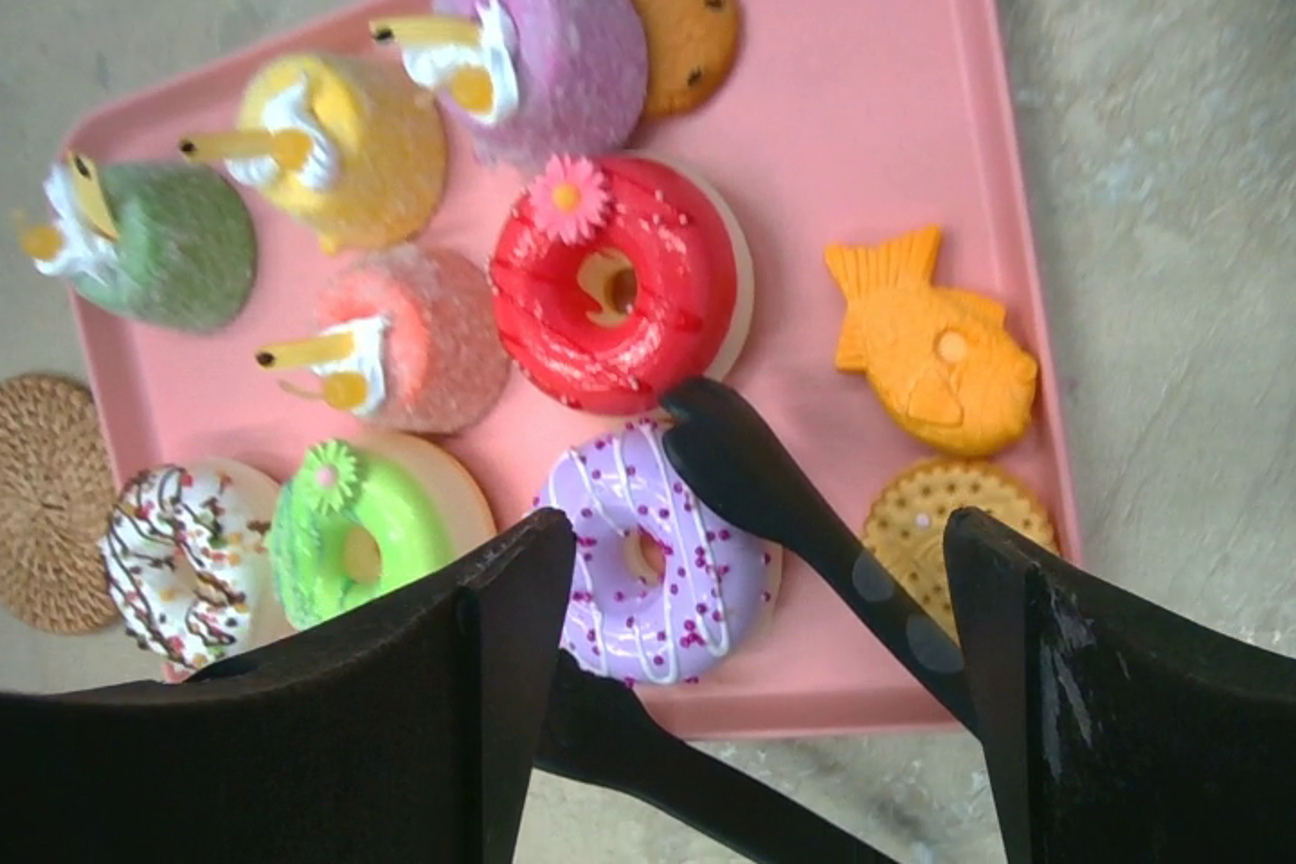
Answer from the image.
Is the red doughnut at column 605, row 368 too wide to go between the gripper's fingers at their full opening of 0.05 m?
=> yes
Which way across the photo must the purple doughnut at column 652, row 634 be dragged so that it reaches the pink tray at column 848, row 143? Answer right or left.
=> right
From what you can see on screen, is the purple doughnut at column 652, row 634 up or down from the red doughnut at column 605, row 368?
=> down
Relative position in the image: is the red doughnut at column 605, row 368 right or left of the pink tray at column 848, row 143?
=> left
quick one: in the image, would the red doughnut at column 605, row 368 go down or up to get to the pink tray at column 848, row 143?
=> up
